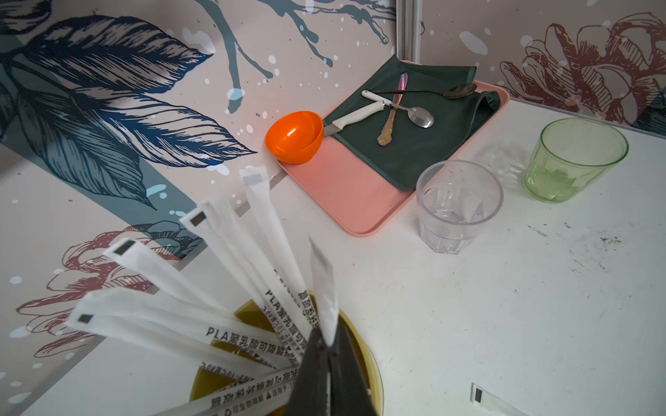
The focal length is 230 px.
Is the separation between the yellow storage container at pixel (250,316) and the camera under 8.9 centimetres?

nope

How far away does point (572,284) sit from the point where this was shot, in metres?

0.256 metres

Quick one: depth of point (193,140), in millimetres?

381 millimetres

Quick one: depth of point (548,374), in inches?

8.8 inches

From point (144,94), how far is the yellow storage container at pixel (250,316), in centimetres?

32.6 centimetres

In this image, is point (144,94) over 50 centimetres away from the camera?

nope

